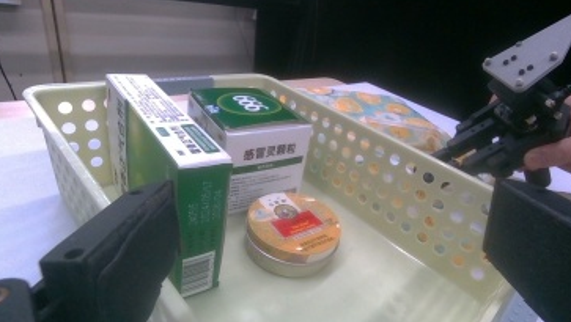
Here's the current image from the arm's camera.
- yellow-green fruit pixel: yellow-green fruit not visible
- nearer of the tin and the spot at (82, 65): the tin
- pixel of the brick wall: not in frame
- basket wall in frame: true
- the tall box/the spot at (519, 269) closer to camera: the spot at (519, 269)
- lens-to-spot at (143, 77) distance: 10.0 inches
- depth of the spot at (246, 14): 68.9 inches
